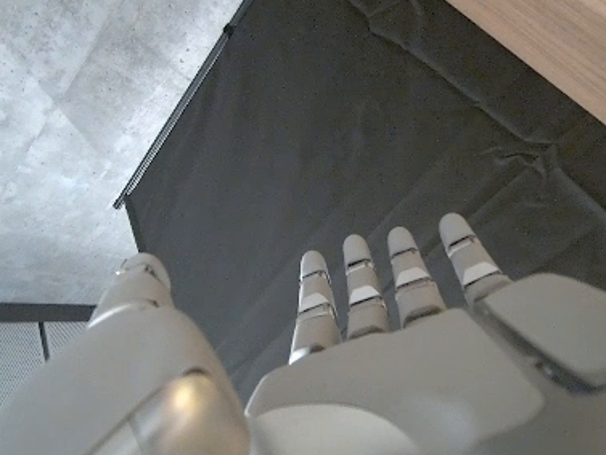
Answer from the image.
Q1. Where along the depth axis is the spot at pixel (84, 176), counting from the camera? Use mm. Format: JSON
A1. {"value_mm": 1121}

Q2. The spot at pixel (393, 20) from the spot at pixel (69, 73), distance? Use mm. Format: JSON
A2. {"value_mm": 775}

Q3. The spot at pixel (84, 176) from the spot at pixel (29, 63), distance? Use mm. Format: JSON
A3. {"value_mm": 329}

